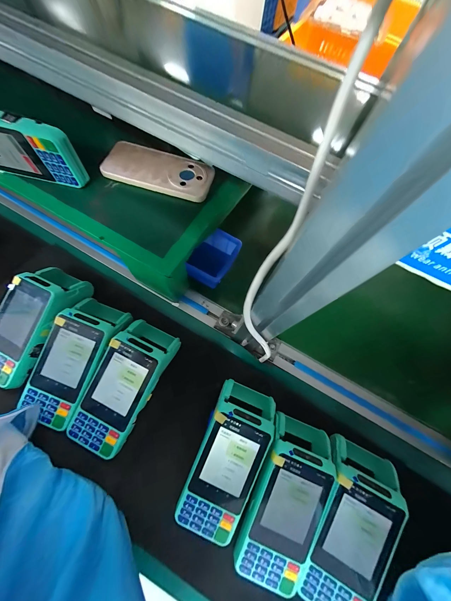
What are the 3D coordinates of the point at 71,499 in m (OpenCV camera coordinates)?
(-0.148, 0.191, 0.197)

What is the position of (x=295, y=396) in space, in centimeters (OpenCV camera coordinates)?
(10.8, 14.8, 31.8)

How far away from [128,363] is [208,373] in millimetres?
118

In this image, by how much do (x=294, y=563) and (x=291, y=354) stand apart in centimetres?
24.3

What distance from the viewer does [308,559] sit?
0.235 meters

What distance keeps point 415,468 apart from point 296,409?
18.8 centimetres

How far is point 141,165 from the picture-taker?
1.074ft

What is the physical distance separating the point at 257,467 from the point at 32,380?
1.010 ft

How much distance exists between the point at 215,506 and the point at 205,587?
0.085 metres

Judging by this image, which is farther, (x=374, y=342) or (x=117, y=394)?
(x=374, y=342)

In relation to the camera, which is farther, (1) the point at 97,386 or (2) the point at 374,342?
(2) the point at 374,342

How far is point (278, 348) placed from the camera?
1.178 feet

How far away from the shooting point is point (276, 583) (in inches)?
9.00

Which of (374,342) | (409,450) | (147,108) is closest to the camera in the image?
(147,108)

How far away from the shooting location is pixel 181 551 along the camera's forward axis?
24.5 centimetres

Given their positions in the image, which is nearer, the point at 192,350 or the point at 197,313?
the point at 192,350

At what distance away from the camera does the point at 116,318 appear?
0.304 metres

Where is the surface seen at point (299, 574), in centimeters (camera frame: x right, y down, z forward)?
(8.3, 30.7, 23.0)

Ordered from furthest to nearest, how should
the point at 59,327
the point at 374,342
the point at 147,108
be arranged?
the point at 374,342 > the point at 59,327 > the point at 147,108

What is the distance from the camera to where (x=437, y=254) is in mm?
111

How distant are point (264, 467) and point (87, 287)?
350 millimetres

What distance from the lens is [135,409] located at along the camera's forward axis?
267mm

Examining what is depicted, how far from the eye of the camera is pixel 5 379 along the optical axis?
0.885 feet
